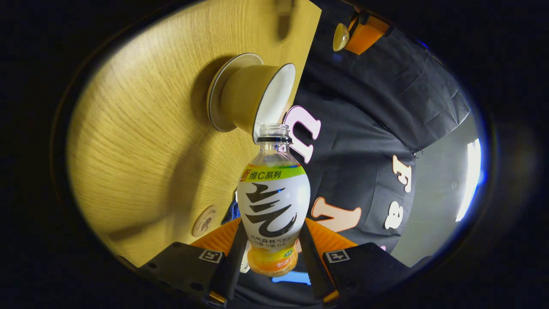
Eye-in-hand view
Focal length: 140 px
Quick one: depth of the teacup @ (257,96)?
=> 8.1 cm.
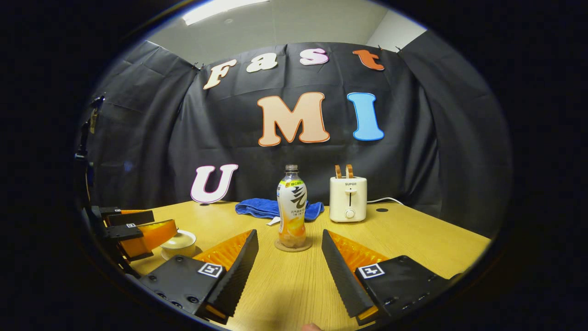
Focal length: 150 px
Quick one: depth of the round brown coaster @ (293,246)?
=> 31.4 cm.
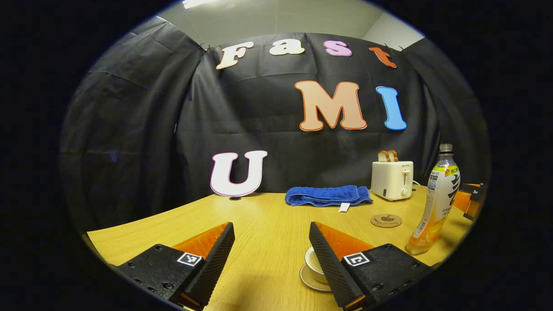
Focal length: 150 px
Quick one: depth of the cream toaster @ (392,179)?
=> 43.3 cm.
